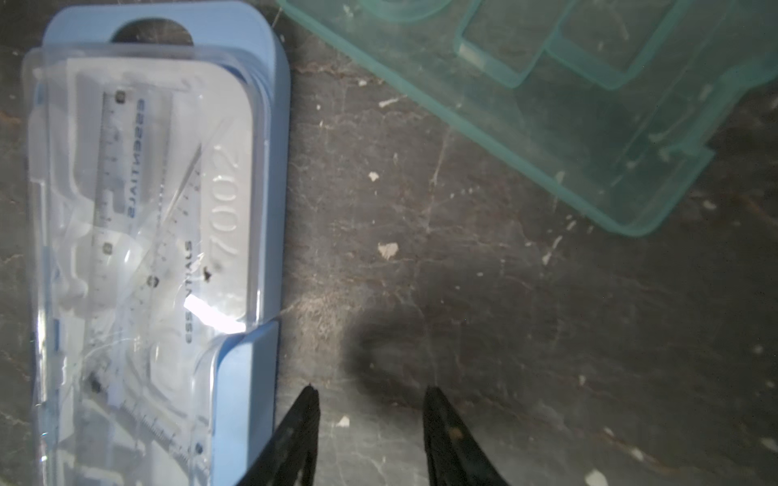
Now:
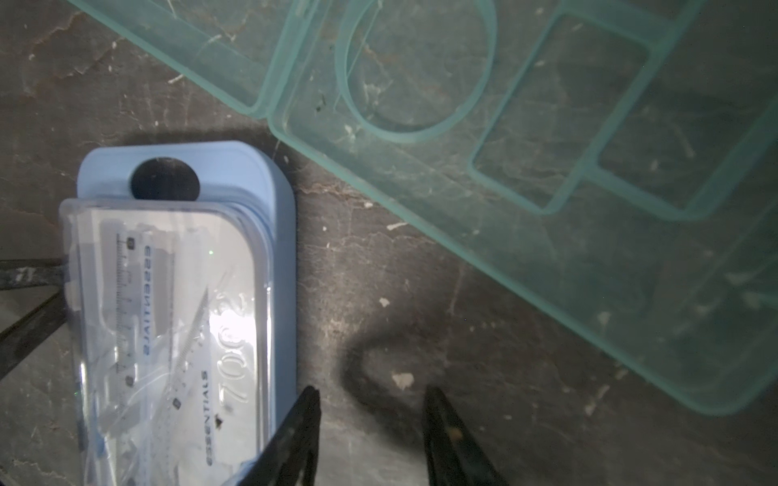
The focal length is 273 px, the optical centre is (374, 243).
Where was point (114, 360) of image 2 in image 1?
[87, 230]
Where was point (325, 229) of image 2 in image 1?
[319, 107]
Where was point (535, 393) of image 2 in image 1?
[503, 249]
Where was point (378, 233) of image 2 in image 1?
[370, 110]
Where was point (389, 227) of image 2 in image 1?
[381, 104]
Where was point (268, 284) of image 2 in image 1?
[265, 141]
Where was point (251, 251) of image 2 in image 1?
[250, 104]
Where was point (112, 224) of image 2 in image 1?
[92, 73]
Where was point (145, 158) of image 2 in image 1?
[131, 17]
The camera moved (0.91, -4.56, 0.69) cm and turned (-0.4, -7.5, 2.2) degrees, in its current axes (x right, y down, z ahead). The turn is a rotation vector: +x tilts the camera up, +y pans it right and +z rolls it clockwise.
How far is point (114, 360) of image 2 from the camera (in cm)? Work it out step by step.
In image 1: (87, 230)
Lens distortion: small
With the camera's turn undone = (87, 230) rotated by (0.4, 7.5, -2.2) degrees = (153, 239)
Parallax in y = 239 - 360 = -121 px
Pixels from centre = 239 - 243 = -4 px
Depth = (focal length * move down - pixels from centre * move ahead) / parallax = (273 * (-4.56) - (-4) * 0.69) / (-121) = (-1244.88 - (-2.76)) / (-121) = -1242.12 / (-121) = 10.3 cm
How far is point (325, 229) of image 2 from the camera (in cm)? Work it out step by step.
In image 1: (319, 107)
Lens distortion: small, but non-square pixels can throw off triangulation
Depth ~ 10.3 cm
